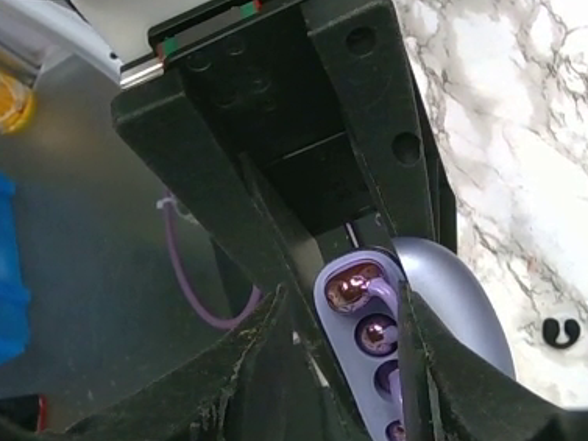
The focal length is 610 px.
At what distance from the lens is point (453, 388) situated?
0.274ft

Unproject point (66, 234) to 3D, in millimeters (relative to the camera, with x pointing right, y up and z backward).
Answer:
(-236, -15, -672)

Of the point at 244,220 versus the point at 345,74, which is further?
the point at 244,220

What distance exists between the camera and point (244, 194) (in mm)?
189

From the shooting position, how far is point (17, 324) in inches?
25.17

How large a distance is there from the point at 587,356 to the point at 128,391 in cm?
39.7

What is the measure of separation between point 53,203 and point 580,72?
548mm

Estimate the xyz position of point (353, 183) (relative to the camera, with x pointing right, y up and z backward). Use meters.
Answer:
(0.021, 0.013, -0.218)

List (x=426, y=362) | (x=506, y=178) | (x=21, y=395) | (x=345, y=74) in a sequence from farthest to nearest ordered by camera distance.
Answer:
(x=21, y=395), (x=506, y=178), (x=345, y=74), (x=426, y=362)

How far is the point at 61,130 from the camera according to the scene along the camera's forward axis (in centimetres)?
72.7

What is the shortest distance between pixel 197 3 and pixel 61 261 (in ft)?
1.796

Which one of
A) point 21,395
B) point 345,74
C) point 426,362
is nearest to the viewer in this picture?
point 426,362

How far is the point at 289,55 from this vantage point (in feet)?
0.568

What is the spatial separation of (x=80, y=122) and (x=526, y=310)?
1.724 feet

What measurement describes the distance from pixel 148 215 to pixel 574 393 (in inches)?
16.74

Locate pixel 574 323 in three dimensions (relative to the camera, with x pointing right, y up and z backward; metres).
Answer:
(0.203, -0.075, -0.422)

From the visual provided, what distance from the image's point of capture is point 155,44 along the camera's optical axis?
17.4cm

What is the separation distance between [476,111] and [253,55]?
1.260 feet

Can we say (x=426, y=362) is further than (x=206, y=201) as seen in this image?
No

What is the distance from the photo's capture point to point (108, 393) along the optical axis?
1.924ft

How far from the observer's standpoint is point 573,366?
41.9 centimetres

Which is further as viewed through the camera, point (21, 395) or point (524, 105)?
point (21, 395)

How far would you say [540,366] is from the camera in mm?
428
